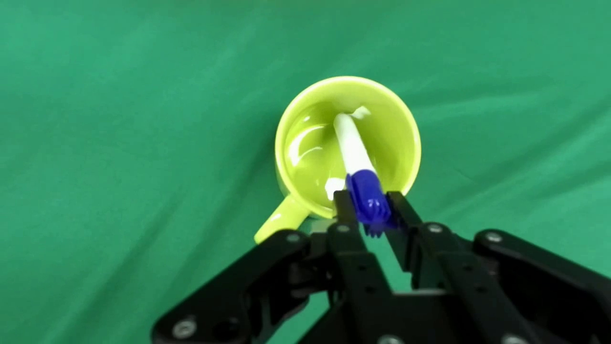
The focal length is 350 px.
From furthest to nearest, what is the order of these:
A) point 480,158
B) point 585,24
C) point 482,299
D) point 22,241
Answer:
point 585,24, point 480,158, point 22,241, point 482,299

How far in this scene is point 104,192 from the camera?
279 millimetres

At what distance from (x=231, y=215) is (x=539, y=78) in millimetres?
309

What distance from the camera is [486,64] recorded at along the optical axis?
326 millimetres

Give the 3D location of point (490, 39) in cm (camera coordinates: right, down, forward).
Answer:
(17.3, -12.6, 33.0)

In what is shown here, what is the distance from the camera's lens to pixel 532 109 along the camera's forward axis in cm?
32.5

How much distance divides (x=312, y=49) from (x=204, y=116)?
112 mm

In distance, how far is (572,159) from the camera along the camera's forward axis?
32.2 centimetres

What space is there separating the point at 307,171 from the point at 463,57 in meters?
0.184

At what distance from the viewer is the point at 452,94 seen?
0.319 metres

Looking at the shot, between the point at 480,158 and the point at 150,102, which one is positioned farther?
the point at 480,158

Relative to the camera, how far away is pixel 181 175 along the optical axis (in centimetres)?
28.7

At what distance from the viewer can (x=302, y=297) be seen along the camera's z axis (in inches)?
4.79

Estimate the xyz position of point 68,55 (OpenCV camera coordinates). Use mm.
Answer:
(-197, -98, 289)

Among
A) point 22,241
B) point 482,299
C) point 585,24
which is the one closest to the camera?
point 482,299

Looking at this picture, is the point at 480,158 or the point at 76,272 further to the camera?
the point at 480,158

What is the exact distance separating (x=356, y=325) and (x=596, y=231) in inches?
13.67

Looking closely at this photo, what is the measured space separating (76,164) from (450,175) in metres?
0.312

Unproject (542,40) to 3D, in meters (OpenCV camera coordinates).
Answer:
(0.224, -0.128, 0.335)

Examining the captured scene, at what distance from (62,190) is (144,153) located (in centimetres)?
6.8

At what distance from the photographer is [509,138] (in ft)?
1.046

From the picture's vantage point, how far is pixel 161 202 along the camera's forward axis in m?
0.283

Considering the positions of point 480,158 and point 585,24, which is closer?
point 480,158
